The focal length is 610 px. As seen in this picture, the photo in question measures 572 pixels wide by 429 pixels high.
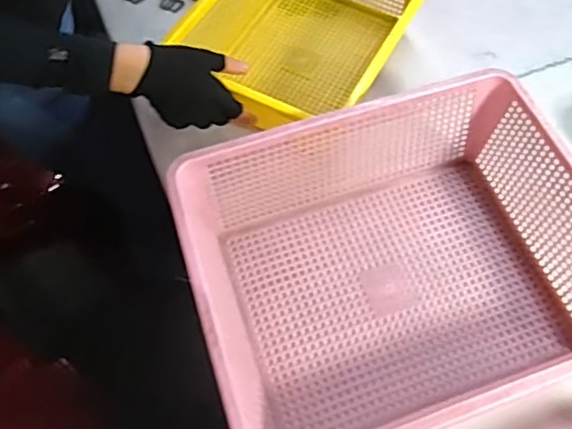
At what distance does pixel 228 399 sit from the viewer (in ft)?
1.574

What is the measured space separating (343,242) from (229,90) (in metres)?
0.209

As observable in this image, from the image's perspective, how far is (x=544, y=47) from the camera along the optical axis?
2.666ft

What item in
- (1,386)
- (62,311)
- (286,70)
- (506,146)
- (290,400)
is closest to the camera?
(290,400)

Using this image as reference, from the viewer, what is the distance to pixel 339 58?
80.5cm

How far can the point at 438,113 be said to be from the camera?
0.650 meters

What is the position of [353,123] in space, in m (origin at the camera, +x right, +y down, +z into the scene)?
(0.070, -0.095, 0.619)

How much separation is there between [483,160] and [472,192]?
4.1 cm

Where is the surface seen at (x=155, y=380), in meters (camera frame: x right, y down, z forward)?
(-0.197, 0.249, 0.946)

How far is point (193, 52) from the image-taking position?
62.9 cm

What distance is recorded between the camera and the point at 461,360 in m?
0.613

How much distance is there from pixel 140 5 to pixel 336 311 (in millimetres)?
526

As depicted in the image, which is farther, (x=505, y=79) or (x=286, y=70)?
(x=286, y=70)

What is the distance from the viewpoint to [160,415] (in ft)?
3.054

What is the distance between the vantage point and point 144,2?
85.8 cm

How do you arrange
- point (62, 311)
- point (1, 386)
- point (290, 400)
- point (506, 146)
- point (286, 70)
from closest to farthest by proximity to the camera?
point (290, 400), point (506, 146), point (286, 70), point (1, 386), point (62, 311)

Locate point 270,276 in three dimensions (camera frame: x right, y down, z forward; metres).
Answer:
(-0.017, 0.065, 0.657)

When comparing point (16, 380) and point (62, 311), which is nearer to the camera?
point (16, 380)

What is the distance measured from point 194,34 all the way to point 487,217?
0.404 m

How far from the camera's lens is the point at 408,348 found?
2.028ft

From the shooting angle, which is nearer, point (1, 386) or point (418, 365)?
point (418, 365)

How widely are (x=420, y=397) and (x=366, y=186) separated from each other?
0.764 ft

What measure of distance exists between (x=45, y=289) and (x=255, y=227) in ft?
2.629
